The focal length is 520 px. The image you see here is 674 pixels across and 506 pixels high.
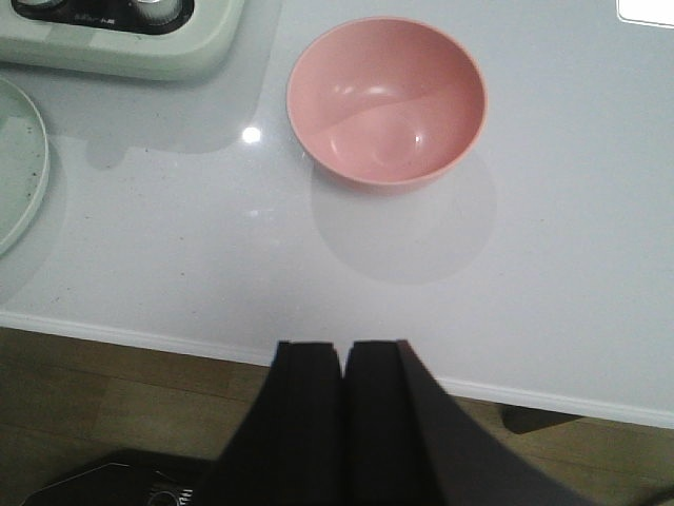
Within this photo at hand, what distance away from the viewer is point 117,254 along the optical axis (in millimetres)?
369

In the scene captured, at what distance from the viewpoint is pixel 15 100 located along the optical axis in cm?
40.4

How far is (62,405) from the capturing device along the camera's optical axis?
107.8 centimetres

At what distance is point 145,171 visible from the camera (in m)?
0.395

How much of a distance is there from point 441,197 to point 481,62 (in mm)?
131

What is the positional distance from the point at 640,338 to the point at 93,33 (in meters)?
0.427

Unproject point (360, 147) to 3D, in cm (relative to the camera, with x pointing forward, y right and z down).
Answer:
(39.0, 2.0, -7.0)

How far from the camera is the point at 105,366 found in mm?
1104

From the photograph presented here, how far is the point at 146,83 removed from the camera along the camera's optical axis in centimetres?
42.4

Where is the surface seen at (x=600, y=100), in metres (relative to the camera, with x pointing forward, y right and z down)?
(0.417, 0.213, -0.112)

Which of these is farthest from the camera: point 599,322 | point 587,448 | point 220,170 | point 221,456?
point 587,448

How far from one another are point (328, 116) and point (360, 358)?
0.313 meters

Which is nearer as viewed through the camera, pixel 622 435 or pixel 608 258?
pixel 608 258

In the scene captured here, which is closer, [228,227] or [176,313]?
[176,313]

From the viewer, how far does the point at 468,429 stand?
0.259 feet

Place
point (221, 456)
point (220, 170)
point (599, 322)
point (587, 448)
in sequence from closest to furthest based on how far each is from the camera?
point (221, 456)
point (599, 322)
point (220, 170)
point (587, 448)

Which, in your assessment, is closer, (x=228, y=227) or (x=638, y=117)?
(x=228, y=227)

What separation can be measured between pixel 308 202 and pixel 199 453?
32.96 inches

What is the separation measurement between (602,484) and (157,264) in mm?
1020

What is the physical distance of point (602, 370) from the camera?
13.28 inches

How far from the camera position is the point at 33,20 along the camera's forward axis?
37.1 cm

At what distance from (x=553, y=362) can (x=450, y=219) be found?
117 millimetres

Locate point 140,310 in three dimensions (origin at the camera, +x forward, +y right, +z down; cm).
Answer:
(35.4, -13.1, 4.7)
